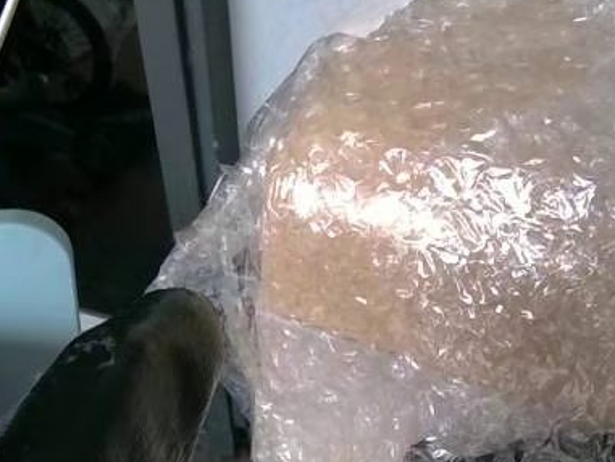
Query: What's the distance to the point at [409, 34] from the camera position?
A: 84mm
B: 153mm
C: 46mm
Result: B
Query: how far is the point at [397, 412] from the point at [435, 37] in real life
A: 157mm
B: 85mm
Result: B
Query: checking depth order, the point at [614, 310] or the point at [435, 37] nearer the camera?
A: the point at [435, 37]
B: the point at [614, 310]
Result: B
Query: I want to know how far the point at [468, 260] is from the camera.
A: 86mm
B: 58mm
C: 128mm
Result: C
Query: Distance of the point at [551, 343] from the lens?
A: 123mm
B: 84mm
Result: A
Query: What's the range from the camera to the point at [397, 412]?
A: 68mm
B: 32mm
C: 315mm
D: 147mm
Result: D
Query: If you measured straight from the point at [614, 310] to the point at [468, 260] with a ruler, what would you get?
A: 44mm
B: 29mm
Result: B
